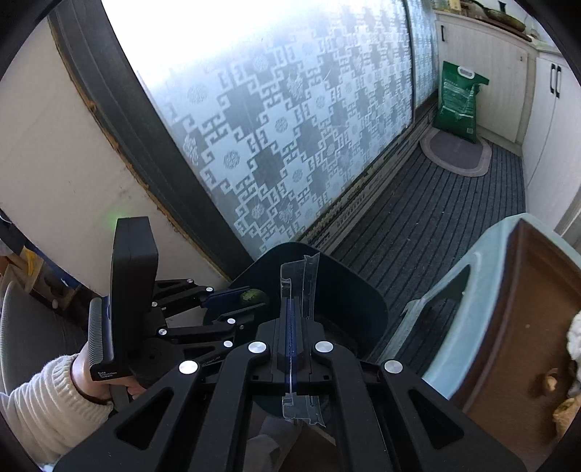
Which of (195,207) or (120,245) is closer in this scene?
(120,245)

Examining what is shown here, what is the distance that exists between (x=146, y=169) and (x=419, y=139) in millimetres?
1114

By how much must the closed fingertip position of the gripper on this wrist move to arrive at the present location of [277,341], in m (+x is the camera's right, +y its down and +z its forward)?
(-0.006, 0.003, -0.043)

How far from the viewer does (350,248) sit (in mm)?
656

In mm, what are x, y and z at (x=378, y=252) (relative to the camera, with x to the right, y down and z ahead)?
(262, 22, 622)

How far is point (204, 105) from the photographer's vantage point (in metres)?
0.234

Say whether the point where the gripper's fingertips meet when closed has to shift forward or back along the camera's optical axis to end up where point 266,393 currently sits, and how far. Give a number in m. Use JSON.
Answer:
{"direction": "back", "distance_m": 0.060}

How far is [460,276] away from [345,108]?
1.378 feet

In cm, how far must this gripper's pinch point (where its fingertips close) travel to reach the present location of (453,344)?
13.9

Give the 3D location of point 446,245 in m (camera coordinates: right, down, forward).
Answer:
(0.483, 0.003, 0.568)

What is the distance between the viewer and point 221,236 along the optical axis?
0.356 metres

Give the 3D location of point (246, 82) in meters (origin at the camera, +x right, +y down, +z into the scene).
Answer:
(-0.063, -0.235, 0.254)

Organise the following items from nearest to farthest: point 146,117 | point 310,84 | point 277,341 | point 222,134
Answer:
point 277,341 → point 146,117 → point 222,134 → point 310,84

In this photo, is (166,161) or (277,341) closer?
(277,341)

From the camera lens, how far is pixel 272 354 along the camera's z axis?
8.0cm

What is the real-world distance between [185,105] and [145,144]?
73 mm

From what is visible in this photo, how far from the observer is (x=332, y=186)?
54.3cm

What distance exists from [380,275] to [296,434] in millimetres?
538

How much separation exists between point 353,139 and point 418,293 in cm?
44.2

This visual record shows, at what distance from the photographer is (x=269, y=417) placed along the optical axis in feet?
1.724

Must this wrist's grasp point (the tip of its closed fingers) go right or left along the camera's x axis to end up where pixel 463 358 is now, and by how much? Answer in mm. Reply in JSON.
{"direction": "right", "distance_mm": 117}

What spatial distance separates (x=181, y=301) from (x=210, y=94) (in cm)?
25.6

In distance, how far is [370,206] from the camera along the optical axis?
0.725 metres

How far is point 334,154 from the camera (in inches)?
19.10

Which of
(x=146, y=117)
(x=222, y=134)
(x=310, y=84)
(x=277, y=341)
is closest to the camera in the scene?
(x=277, y=341)

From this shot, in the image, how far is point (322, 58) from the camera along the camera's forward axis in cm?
31.1
